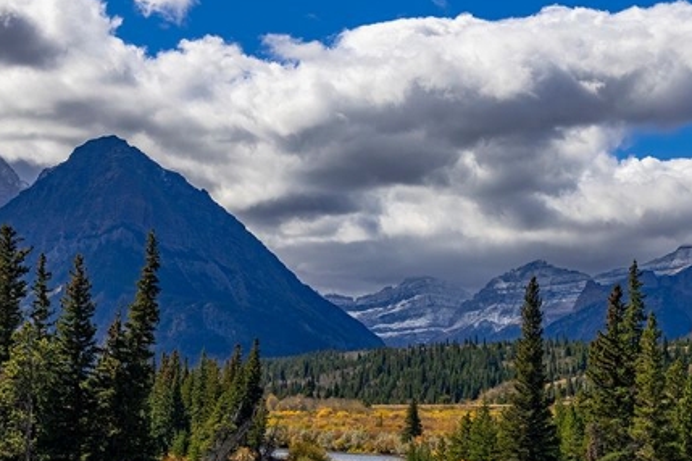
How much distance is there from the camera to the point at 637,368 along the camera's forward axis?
6222 cm

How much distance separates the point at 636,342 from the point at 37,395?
41375 mm

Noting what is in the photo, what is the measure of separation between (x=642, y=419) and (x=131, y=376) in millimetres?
33852

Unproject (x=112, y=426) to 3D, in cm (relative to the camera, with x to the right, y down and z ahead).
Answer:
(-1506, 1264, 5719)

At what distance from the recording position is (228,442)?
162 feet

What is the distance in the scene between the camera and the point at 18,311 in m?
60.6

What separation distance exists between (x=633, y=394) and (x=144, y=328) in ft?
112

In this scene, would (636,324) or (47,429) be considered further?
(636,324)

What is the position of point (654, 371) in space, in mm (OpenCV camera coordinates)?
(20081, 9249, 59387)

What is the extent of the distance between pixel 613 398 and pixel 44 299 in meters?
39.2

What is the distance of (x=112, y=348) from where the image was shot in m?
59.3

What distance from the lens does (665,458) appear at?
58.7 meters

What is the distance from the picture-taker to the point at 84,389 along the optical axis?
57.1 m

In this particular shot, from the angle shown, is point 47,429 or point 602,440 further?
point 602,440

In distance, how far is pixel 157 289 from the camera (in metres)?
62.6

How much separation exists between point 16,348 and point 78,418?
773cm

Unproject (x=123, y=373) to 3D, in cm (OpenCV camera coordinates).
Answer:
(-1474, 947, 5894)

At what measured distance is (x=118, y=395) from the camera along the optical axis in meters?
58.4

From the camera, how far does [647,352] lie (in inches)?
2427

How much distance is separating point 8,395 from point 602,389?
132ft
